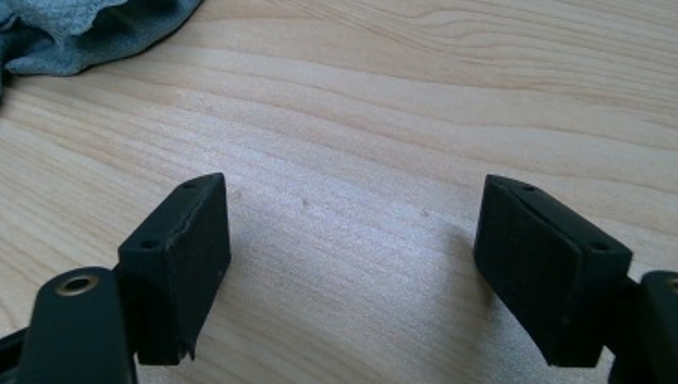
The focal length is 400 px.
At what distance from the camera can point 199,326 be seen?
7.2 centimetres

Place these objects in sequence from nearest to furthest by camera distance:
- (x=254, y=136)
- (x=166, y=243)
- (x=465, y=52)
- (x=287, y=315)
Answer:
(x=166, y=243) < (x=287, y=315) < (x=254, y=136) < (x=465, y=52)

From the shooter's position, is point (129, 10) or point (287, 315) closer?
point (287, 315)

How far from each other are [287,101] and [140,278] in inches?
3.20

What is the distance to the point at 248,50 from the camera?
140 mm

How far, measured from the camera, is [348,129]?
0.125 meters

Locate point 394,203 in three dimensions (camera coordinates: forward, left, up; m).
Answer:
(0.113, -0.015, -0.003)

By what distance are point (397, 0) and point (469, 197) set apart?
87mm

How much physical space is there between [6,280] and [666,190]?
0.182m

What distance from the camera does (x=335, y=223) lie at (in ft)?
0.359

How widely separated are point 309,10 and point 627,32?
0.119m

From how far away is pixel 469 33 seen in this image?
0.148 metres

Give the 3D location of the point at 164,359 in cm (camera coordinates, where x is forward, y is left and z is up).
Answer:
(6.6, 2.9, -2.8)

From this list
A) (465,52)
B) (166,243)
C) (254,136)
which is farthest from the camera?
(465,52)

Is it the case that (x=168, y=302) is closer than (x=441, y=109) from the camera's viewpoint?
Yes

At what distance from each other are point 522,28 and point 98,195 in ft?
0.509

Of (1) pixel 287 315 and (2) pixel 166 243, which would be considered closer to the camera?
(2) pixel 166 243

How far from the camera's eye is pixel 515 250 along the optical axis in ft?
0.259

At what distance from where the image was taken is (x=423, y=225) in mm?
110

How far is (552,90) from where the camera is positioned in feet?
0.446

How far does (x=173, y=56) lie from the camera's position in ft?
0.450

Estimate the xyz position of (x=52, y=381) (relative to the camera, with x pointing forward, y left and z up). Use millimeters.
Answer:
(45, 34, -22)

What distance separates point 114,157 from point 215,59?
0.048m
